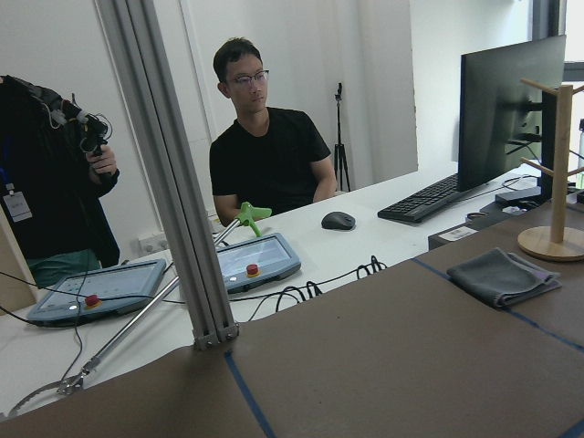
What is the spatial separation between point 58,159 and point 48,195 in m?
0.126

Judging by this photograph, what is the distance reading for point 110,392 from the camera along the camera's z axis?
59.3cm

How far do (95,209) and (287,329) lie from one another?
1.112 metres

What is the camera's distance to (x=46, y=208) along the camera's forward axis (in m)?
1.398

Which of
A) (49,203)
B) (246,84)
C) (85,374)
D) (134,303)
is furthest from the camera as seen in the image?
(246,84)

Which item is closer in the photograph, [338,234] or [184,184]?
[184,184]

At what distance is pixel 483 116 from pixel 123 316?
0.961 metres

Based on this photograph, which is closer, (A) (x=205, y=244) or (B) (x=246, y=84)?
(A) (x=205, y=244)

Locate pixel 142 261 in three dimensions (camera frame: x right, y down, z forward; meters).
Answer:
(-0.418, 0.111, 1.186)

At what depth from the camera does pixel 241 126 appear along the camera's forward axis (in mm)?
1684

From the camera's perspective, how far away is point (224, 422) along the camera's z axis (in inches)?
20.35

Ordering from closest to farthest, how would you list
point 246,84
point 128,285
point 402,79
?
point 128,285 < point 246,84 < point 402,79

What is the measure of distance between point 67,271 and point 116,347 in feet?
2.102

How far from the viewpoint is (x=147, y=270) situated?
3.709 feet

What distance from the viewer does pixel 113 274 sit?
1.140 meters

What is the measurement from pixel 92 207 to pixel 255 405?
120.7 centimetres

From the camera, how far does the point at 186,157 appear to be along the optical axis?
0.563m

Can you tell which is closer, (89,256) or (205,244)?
(205,244)

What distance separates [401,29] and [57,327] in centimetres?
212.2

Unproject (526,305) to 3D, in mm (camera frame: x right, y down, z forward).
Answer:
(352, 126, 637)

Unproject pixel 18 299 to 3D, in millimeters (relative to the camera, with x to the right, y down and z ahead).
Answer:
(-706, 202, 1092)

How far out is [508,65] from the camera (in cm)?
100.2

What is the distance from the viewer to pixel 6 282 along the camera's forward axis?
1070 mm
